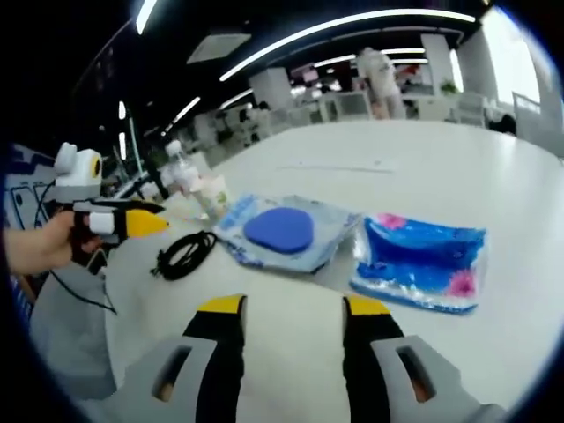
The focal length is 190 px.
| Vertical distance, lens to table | 0.16 metres |
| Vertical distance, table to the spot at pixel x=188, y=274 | 0.00 metres |
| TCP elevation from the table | 0.04 metres |
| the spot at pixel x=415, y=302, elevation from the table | 0.00 metres |
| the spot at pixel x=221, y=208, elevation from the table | 0.03 metres |
